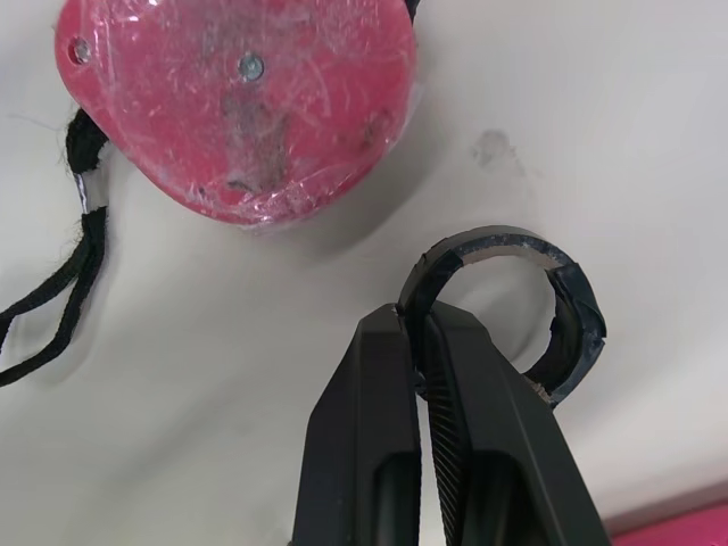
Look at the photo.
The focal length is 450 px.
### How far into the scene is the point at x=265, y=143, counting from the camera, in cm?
8.2

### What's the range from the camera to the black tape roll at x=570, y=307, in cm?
9.2

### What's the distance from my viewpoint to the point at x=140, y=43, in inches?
3.1

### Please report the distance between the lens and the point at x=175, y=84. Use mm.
80

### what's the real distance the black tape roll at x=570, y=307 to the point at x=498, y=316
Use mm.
18

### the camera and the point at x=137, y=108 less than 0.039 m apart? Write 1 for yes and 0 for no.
0

